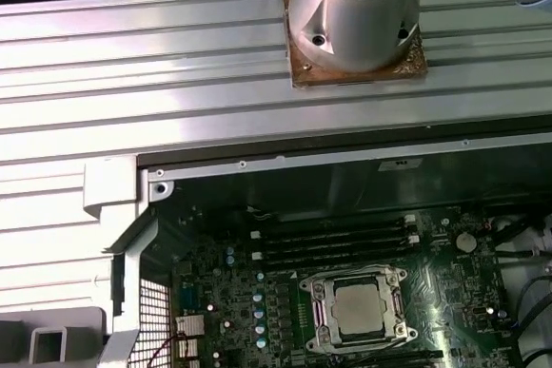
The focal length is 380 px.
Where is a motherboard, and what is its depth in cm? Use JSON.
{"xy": [401, 287], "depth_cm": 36.1}
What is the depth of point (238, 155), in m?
0.229
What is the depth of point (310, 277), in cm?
36.2
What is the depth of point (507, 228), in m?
0.387
